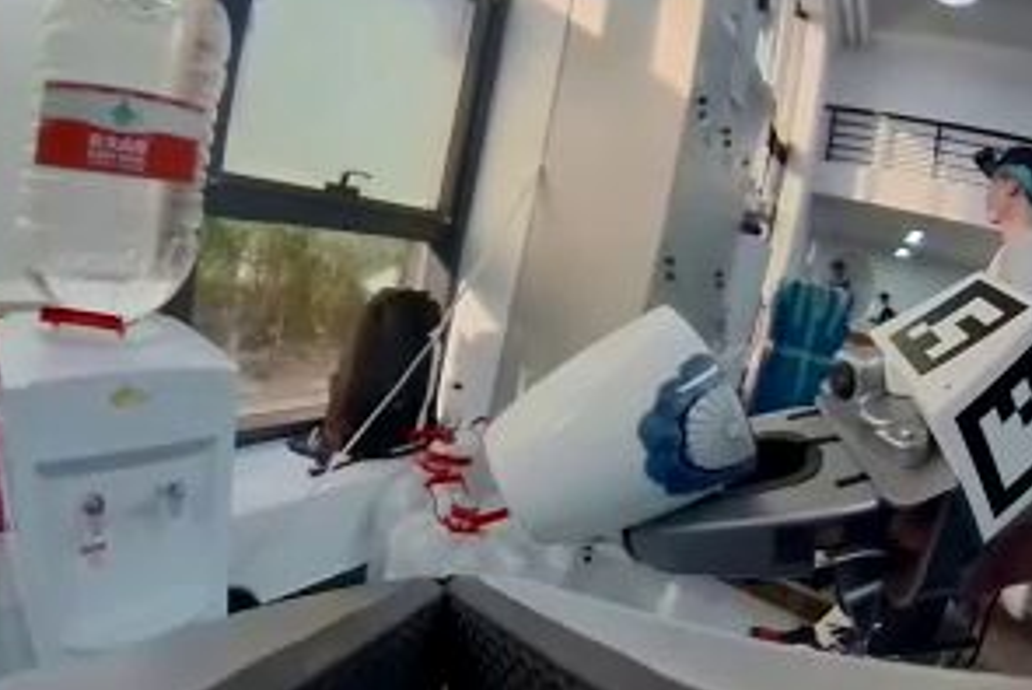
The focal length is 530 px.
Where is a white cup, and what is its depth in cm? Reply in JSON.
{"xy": [634, 425], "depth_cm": 18.4}
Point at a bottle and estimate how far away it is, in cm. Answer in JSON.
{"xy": [138, 47], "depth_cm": 53.7}
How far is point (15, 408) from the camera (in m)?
0.485
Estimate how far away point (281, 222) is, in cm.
133.7
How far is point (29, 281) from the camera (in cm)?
57.9
